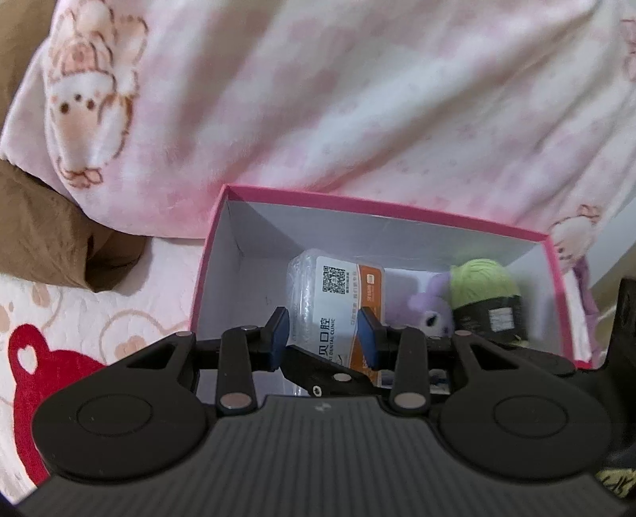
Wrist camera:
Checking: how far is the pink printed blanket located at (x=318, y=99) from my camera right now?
171 mm
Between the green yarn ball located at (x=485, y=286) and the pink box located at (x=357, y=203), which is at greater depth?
the green yarn ball
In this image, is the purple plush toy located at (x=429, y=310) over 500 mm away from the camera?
nope
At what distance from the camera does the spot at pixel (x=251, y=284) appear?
268 mm
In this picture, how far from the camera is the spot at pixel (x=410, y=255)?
262 mm
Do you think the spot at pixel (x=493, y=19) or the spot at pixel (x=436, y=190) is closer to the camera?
the spot at pixel (x=493, y=19)
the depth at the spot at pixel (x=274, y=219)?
219 mm
